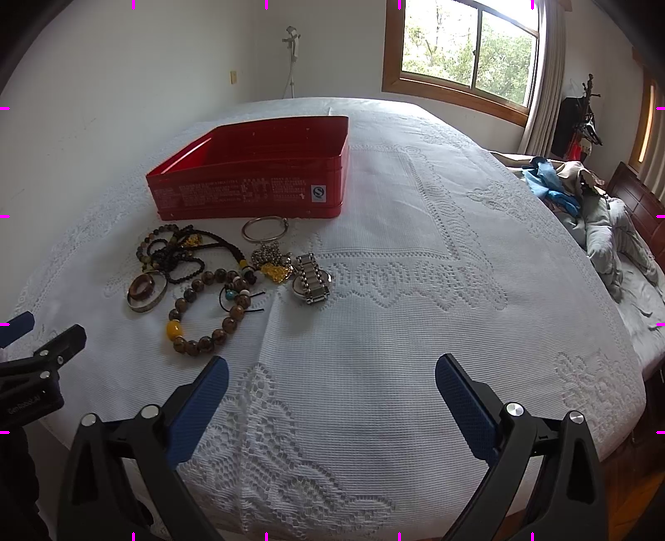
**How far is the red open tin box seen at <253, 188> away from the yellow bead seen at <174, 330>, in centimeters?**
approx. 16.2 centimetres

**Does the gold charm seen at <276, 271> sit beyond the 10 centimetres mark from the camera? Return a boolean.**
true

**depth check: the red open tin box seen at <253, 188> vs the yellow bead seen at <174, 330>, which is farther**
the red open tin box

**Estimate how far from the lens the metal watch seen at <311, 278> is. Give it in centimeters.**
approx. 18.8 centimetres

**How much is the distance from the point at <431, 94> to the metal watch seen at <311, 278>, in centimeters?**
approx. 221.9 centimetres

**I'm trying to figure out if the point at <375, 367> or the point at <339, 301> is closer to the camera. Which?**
the point at <375, 367>

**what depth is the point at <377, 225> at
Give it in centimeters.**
approx. 25.8 centimetres

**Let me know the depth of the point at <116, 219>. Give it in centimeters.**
approx. 30.7 centimetres

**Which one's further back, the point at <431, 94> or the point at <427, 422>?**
the point at <431, 94>

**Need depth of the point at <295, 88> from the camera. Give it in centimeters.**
approx. 147.3 centimetres

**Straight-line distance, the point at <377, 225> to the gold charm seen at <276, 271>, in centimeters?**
approx. 11.7 centimetres

